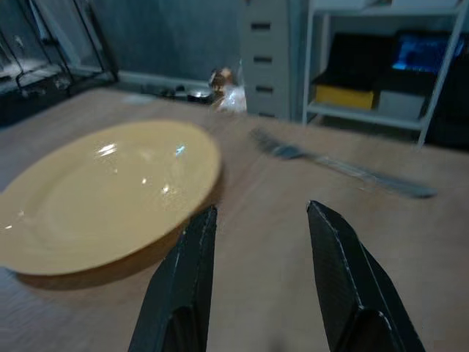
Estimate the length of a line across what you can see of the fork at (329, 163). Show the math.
True span ~ 16.0 cm
Opposite edges: (252, 137), (427, 197)
Span in pixels = sqrt((427 - 252)**2 + (197 - 137)**2) = 185 px
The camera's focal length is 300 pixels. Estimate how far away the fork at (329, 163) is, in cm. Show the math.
Depth = focal length * true span / span in pixels = 300 * 16.0 / 185 = 25.9 cm
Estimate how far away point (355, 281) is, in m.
0.07
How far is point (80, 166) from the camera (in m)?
0.29
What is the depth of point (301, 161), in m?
0.26
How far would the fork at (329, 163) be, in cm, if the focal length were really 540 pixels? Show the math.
Depth = focal length * true span / span in pixels = 540 * 16.0 / 185 = 46.7 cm
